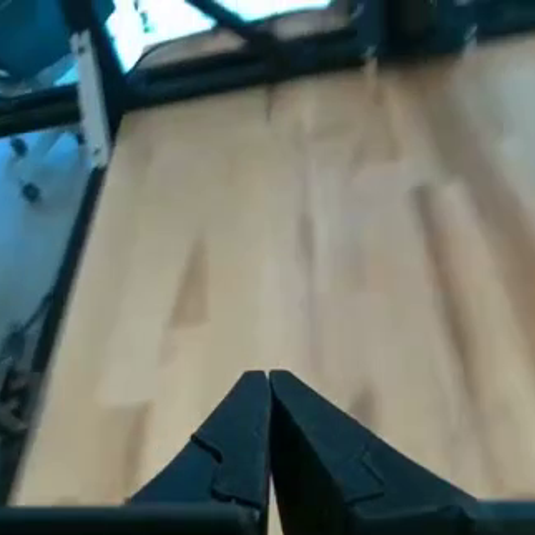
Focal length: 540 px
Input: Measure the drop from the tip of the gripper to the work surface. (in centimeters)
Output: The drop is 24.8 centimetres.
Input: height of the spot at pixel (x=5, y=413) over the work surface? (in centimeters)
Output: It's 3.8 centimetres up.
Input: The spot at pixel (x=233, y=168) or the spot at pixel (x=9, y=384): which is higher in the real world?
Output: It's the spot at pixel (x=9, y=384).
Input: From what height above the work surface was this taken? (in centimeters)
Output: The camera is at 34.4 centimetres.
